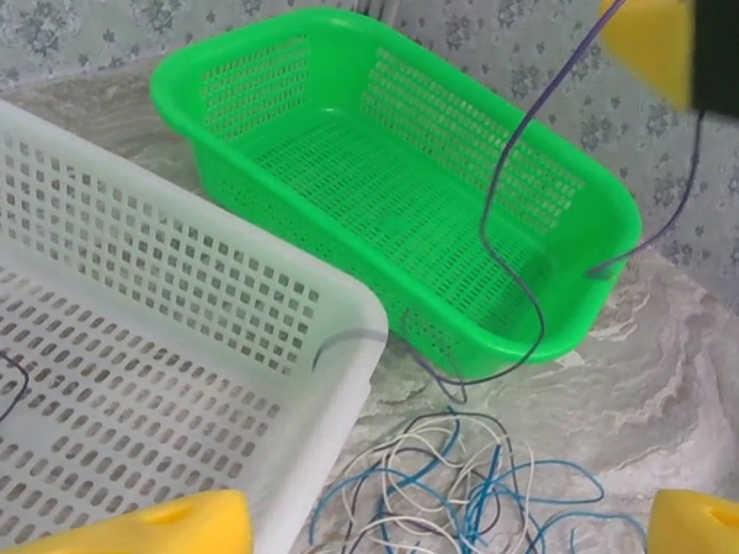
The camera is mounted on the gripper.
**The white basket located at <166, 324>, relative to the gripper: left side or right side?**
left

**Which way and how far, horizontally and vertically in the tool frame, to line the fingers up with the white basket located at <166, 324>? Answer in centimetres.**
left 19.3; down 10.7

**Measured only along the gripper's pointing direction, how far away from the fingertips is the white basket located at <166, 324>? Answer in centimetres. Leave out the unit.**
27.6

